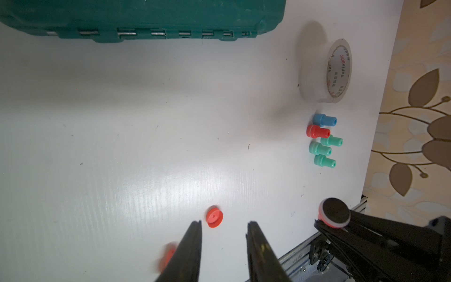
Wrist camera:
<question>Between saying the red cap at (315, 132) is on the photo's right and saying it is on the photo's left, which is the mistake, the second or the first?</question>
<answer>the second</answer>
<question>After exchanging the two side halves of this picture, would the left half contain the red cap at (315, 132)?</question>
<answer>yes</answer>
